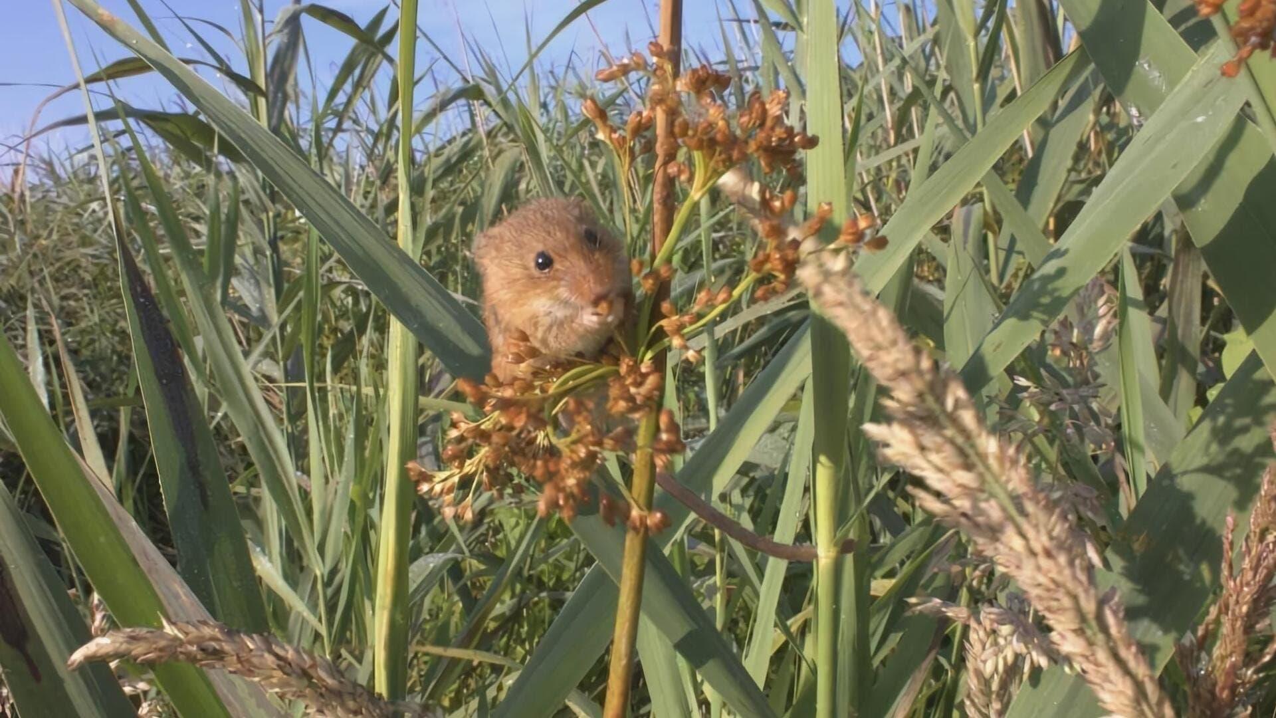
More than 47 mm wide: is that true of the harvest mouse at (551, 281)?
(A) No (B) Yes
A
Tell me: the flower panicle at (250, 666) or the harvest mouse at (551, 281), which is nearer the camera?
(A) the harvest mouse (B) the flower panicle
B
